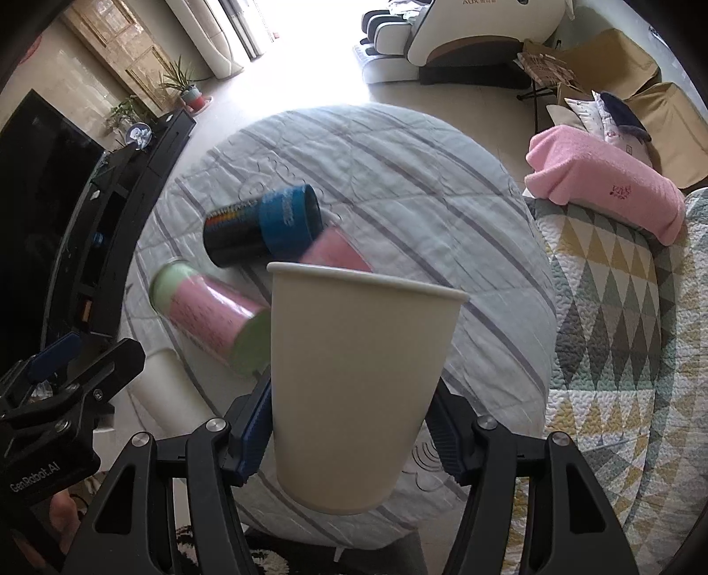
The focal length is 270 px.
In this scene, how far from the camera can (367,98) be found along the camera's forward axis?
132.1cm

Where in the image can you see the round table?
[487,248]

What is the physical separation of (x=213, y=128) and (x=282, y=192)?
1848 mm

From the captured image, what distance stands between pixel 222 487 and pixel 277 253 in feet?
0.692

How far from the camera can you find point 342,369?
6.9 cm

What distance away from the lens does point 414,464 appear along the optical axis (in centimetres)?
19.9

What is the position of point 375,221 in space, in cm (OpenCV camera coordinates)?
(2.1, -6.6, 27.0)

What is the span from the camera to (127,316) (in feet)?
0.962

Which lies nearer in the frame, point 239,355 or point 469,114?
point 239,355

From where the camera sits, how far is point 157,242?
31.6 cm

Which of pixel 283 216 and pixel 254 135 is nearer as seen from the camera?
pixel 283 216

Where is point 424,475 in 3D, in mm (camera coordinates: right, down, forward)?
(64, 165, 194)

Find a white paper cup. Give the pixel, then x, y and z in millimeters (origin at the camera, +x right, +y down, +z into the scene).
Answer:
[354,389], at (0, 27, 70)

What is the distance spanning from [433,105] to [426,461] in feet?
5.330

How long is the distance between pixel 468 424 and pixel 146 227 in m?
0.469

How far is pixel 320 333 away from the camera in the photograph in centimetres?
6.8

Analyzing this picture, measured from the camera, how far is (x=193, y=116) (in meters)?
1.593

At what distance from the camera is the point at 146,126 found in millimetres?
1162

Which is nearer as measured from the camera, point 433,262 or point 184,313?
point 184,313
